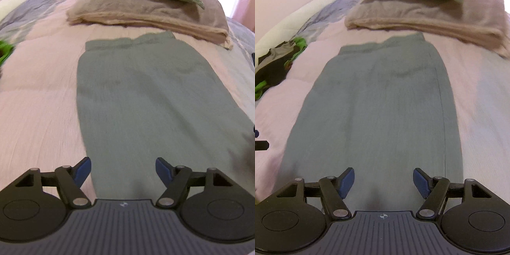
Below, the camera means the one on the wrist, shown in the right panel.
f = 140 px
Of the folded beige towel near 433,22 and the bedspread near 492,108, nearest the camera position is the bedspread.
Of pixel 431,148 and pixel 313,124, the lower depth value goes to pixel 431,148.
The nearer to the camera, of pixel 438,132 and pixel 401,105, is pixel 438,132.
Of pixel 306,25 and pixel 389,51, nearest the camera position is pixel 389,51.
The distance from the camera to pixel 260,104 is 57.3cm.
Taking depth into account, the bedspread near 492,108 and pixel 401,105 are 22.8cm apart.
